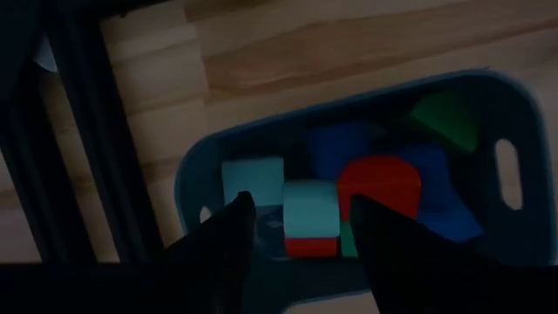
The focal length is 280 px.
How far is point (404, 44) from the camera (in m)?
0.16
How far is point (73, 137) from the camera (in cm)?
19.1
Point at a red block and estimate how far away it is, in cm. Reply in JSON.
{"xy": [378, 177], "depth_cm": 13.6}
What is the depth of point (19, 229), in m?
0.20
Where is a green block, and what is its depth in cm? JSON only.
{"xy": [438, 117], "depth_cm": 13.3}
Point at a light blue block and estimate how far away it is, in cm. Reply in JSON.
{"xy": [310, 203], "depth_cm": 15.0}
